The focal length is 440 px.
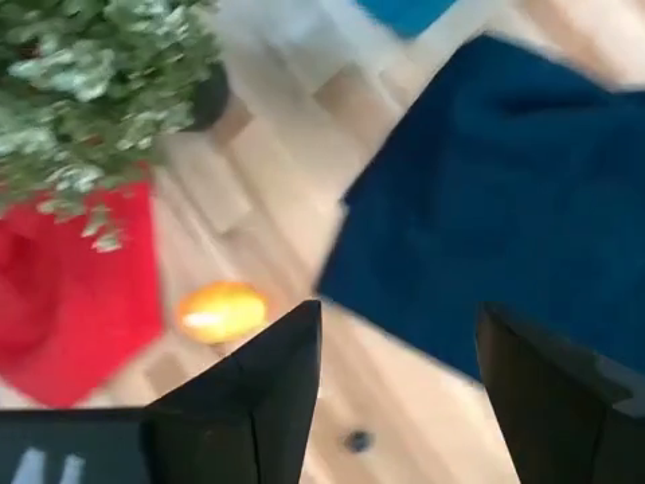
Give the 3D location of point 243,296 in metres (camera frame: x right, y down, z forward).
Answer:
(-0.057, 0.040, 0.327)

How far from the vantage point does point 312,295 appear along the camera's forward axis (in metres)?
0.324

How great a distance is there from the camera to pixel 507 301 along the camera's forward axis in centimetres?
26.6

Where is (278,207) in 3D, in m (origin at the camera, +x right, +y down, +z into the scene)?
(-0.031, -0.025, 0.328)

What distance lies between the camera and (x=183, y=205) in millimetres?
361

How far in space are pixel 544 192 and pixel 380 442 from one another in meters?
0.207

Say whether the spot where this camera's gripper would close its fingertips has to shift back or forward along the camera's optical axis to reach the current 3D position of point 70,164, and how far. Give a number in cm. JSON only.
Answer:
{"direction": "forward", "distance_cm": 9.7}

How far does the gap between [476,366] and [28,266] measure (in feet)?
1.292

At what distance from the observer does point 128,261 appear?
36.3 cm

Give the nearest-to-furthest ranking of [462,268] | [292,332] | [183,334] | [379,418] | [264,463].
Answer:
[264,463]
[292,332]
[462,268]
[379,418]
[183,334]

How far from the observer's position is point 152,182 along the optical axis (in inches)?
14.58

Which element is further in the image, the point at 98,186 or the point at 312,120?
the point at 312,120

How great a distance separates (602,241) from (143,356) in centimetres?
36.5

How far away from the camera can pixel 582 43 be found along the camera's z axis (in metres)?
0.241

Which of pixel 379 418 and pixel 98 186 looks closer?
pixel 98 186

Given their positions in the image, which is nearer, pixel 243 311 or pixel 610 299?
pixel 610 299

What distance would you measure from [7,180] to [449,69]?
0.241 metres

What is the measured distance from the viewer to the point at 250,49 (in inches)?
12.84

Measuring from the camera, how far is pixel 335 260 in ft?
1.017

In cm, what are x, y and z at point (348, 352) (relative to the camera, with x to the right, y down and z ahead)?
(2.0, 8.0, 31.7)

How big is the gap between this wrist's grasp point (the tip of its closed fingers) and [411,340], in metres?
0.198

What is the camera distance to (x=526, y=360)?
2.97 inches

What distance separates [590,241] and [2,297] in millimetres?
497

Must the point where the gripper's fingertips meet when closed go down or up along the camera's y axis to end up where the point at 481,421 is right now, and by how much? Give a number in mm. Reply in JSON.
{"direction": "down", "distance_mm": 102}

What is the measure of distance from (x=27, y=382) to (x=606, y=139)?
49.1cm

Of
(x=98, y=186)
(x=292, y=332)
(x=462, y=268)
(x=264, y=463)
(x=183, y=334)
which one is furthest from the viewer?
(x=183, y=334)

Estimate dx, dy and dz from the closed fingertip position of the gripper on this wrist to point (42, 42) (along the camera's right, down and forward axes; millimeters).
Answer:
(-125, -93, 64)
